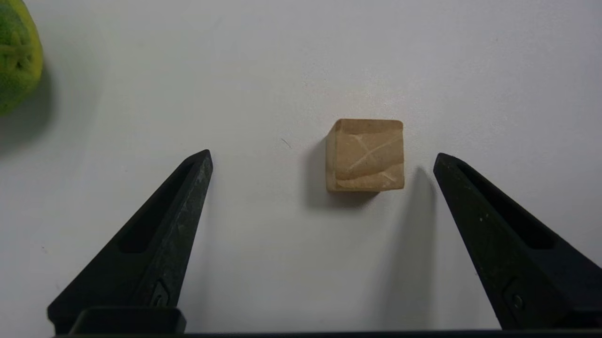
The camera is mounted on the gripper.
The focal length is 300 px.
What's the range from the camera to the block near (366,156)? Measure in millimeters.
109 millimeters
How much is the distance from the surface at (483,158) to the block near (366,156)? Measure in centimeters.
6.6 centimeters
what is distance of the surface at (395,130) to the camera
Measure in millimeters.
111 millimeters
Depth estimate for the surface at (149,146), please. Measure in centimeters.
13.2 centimeters
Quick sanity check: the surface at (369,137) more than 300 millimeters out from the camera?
no
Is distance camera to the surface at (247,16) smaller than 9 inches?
yes
